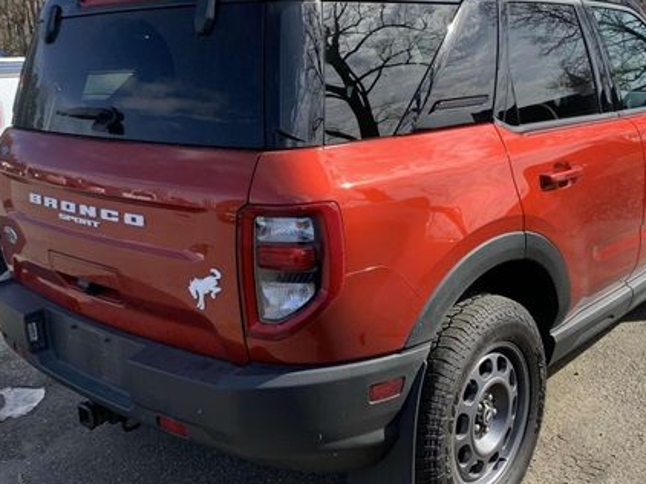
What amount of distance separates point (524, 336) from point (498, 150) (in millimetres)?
680

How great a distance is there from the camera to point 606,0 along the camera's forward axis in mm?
3468

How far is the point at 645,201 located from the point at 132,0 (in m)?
2.44

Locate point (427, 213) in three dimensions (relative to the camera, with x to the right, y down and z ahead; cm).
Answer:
(32, -9, 226)

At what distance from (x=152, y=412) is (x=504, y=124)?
1560 mm

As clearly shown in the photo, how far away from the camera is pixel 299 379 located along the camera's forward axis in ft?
6.89

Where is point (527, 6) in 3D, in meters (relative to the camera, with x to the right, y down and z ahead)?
(0.81, -0.93, 2.90)

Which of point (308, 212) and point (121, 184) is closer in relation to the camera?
point (308, 212)

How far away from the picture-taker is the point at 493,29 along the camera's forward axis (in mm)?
2705

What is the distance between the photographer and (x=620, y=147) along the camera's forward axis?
322 centimetres

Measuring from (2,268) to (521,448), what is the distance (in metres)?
4.70

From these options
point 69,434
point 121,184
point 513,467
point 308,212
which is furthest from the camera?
point 69,434

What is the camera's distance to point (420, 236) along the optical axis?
88.3 inches

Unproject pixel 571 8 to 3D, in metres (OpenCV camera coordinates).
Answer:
(1.08, -1.02, 3.18)

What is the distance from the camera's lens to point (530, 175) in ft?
8.79

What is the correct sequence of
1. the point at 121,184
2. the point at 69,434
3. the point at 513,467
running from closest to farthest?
the point at 121,184
the point at 513,467
the point at 69,434

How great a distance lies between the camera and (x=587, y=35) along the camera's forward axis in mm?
3246

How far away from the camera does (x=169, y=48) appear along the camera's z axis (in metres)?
2.40

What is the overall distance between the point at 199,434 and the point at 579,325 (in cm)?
169

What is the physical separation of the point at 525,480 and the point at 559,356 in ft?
1.70

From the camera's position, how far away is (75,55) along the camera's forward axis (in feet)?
9.25

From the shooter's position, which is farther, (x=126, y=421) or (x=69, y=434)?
(x=69, y=434)

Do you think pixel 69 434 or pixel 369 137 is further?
pixel 69 434
